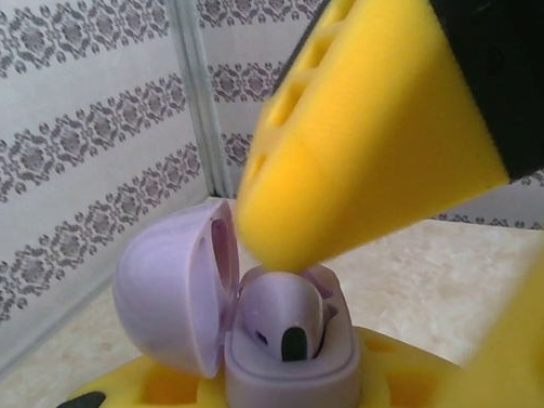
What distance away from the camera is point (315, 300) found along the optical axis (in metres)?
0.064

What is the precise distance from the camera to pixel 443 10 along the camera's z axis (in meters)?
0.076

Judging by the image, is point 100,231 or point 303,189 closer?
point 303,189

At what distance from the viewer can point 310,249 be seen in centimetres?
8.0

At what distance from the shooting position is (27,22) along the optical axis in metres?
0.520

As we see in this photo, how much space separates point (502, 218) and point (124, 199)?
0.612 metres

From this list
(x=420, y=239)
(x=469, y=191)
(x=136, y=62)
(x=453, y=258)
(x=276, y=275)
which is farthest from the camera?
(x=136, y=62)

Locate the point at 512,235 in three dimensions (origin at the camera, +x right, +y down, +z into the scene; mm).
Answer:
(345, 45, 594)

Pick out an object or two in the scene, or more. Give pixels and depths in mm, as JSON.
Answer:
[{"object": "open charging case", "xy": [295, 385], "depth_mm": 54}]

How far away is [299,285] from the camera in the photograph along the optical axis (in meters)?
0.064

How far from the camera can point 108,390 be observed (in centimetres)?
6.4

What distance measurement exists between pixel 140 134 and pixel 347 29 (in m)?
0.676

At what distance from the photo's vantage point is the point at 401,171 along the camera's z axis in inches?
3.24

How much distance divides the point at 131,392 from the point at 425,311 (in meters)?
0.484

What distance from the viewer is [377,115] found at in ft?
0.254

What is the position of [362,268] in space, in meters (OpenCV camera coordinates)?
(0.124, 0.089, 0.579)

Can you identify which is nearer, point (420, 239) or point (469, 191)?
point (469, 191)

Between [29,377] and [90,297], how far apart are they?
14.6cm
